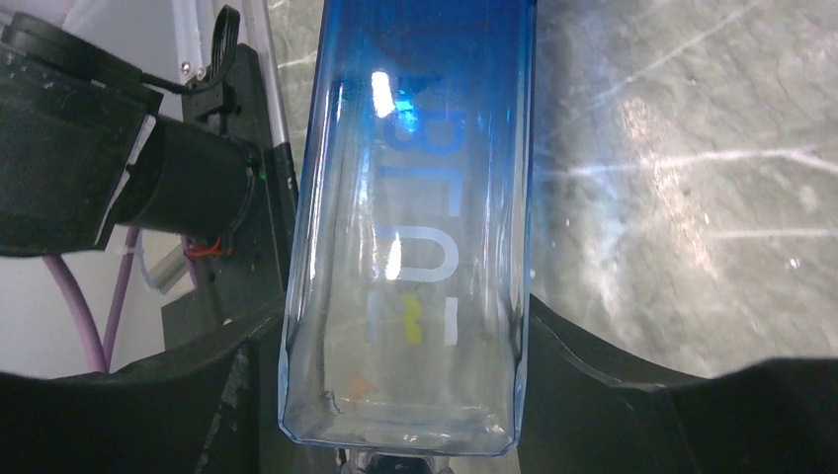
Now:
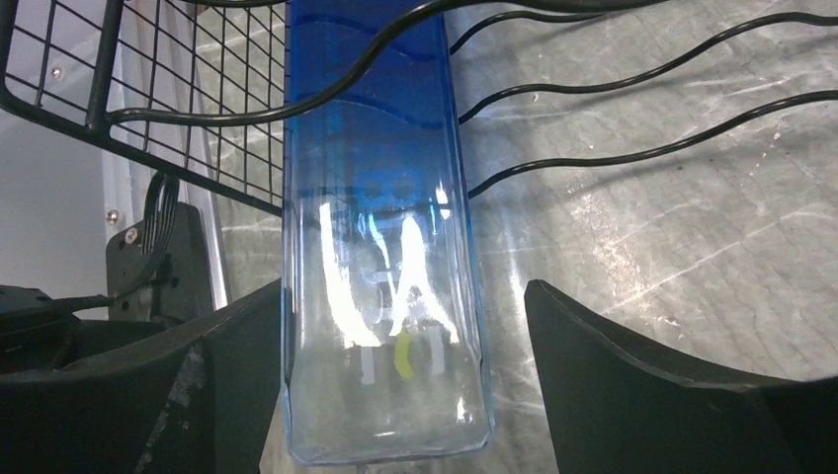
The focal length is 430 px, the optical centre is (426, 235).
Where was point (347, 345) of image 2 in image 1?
moved
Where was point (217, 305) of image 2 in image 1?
[274, 134]
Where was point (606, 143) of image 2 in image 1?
out of view
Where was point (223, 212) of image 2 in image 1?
[279, 52]
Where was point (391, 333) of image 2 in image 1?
moved
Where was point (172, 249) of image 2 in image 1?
[235, 83]
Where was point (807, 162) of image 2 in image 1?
out of view
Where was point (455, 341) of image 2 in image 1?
moved
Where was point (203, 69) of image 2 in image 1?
out of view
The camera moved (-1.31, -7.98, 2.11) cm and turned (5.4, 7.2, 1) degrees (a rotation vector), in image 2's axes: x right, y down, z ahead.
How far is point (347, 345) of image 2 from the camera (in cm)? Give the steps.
In image 1: it moved, so can't triangulate
Estimated depth ≈ 12.4 cm
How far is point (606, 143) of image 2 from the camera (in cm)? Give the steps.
In image 1: out of view, so can't triangulate
Estimated depth ≈ 18.8 cm
